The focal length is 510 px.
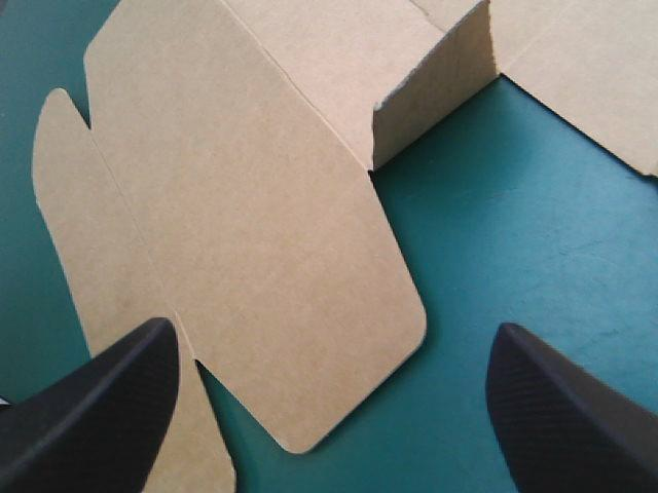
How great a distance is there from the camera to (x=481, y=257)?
284 mm

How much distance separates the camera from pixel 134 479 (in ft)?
0.327

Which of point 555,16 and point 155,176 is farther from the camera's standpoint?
point 155,176

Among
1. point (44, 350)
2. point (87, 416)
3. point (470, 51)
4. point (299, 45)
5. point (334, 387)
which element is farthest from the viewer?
point (44, 350)

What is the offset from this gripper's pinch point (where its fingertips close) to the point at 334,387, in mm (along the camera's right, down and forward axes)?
(3, 65, 177)

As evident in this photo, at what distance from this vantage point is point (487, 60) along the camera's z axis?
284 millimetres

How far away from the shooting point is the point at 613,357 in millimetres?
239

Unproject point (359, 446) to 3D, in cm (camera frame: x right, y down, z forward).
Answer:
(1.8, 12.5, 28.6)

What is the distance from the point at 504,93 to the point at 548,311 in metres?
0.132

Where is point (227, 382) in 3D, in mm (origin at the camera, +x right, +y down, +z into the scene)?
(-67, 107, 340)

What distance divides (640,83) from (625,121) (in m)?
0.023

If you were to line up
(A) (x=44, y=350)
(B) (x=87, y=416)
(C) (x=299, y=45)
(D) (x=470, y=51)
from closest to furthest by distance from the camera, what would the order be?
(B) (x=87, y=416) < (D) (x=470, y=51) < (C) (x=299, y=45) < (A) (x=44, y=350)

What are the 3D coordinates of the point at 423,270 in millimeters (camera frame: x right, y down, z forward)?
(56, 28, 298)

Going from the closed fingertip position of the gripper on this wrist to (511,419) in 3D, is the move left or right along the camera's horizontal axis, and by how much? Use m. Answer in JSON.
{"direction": "right", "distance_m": 0.037}

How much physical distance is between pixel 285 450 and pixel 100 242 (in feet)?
0.838

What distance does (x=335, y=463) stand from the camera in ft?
0.952

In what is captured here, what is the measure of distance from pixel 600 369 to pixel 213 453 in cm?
23.7

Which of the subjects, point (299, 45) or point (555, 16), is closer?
point (555, 16)

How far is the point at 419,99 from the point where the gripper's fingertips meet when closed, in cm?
17.4

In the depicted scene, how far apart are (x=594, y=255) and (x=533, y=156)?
6.4cm

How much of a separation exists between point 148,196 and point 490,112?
282 mm

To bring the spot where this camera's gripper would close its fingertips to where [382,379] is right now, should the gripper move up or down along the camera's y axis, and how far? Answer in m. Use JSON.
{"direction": "down", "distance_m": 0.056}

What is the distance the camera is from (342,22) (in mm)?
380

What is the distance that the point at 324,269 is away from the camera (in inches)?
12.63

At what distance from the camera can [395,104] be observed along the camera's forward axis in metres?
0.242

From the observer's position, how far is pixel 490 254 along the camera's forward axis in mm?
282

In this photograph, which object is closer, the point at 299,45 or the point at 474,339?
the point at 474,339
